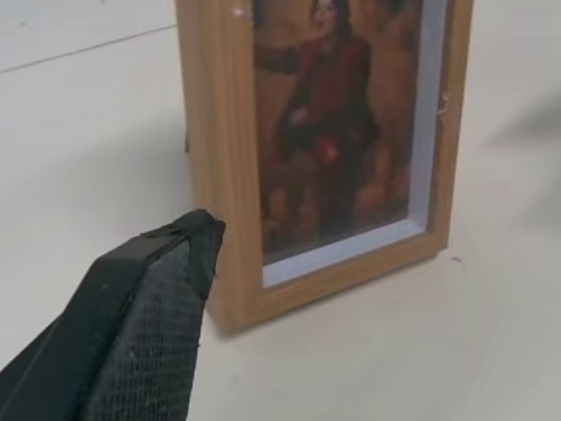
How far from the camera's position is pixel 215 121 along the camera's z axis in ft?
0.676

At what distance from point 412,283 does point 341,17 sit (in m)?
0.126

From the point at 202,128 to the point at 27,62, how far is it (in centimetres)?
16.7

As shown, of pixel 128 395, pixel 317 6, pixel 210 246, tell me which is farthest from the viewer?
pixel 317 6

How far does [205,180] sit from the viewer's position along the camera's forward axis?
9.08 inches

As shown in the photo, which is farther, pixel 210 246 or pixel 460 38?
pixel 460 38

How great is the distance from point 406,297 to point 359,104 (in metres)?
0.092

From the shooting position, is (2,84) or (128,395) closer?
(128,395)

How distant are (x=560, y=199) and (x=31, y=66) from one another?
0.297 meters

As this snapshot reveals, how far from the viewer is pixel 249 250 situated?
23.2 cm

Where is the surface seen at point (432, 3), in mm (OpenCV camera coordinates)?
(59, -81, 231)

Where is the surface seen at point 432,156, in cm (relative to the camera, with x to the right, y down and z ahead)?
(6.6, -2.4, 26.2)

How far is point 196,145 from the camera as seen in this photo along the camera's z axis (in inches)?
9.06

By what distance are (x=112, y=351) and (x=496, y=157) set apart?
32.0cm

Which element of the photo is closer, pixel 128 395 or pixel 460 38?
pixel 128 395

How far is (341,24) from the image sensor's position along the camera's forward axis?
0.715 feet

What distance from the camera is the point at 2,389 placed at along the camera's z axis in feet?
0.216

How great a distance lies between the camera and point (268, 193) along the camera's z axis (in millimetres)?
234

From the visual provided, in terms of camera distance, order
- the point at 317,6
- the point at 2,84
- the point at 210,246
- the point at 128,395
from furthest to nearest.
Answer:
1. the point at 2,84
2. the point at 317,6
3. the point at 210,246
4. the point at 128,395

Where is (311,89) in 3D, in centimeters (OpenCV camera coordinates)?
(1.2, -4.4, 22.4)

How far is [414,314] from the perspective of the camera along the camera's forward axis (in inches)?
10.53

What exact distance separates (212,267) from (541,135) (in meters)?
0.322

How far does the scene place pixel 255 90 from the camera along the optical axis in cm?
21.1
